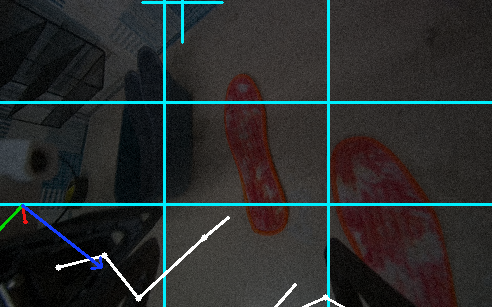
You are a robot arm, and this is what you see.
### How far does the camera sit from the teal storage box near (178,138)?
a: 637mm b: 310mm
b

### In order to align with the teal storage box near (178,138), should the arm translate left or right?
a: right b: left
b

